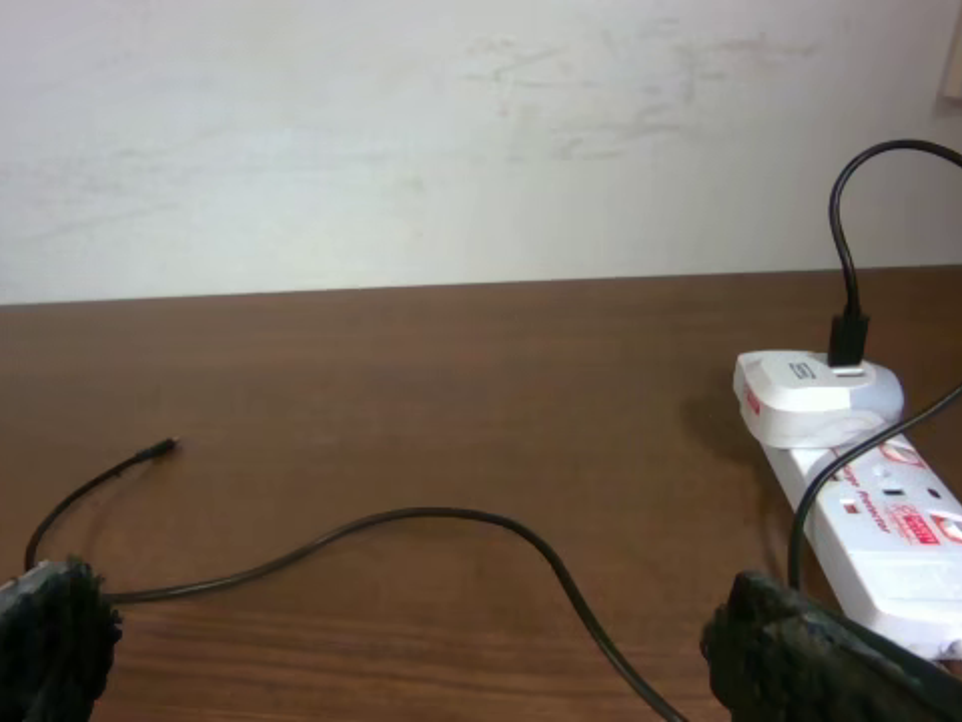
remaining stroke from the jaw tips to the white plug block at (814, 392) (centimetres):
22
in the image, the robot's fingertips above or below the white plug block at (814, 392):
below
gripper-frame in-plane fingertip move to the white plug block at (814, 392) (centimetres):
20 right; 8 down
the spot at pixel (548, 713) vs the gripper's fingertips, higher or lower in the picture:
lower
